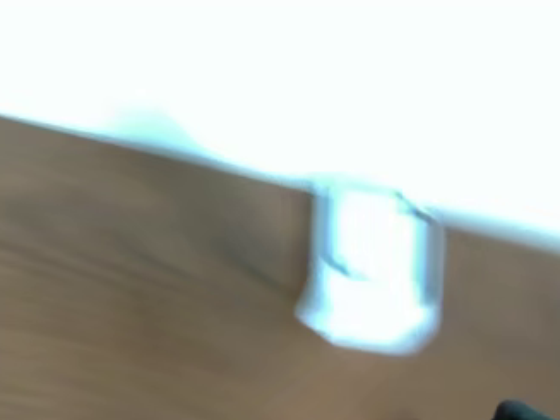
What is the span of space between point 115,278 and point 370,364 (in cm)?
23.7

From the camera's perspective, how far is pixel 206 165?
22.04 inches

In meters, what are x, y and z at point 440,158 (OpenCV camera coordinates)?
(0.157, -0.050, 0.568)

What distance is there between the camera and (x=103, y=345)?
16.96 inches

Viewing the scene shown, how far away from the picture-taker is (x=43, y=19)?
1.416 feet

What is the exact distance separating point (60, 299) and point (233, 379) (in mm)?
157

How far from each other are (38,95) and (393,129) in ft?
1.083

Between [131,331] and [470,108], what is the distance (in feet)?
1.154

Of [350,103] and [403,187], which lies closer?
[350,103]

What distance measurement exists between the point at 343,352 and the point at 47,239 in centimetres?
27.8

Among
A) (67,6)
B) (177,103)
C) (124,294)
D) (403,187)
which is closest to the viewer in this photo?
(67,6)

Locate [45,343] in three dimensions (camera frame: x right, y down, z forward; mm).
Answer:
(-184, 105, 416)

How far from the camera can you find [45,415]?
38.9cm

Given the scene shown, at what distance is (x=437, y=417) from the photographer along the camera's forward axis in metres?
0.492

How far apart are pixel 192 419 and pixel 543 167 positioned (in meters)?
0.416

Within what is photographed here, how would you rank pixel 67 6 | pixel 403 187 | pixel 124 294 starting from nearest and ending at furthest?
pixel 67 6, pixel 124 294, pixel 403 187

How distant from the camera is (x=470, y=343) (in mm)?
544

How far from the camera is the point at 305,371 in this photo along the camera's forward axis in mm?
475

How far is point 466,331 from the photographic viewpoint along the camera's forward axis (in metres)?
0.551

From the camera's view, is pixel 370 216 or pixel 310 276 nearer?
pixel 370 216

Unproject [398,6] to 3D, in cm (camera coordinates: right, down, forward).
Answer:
(8.6, -15.0, 42.6)

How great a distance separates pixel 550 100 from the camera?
19.78 inches
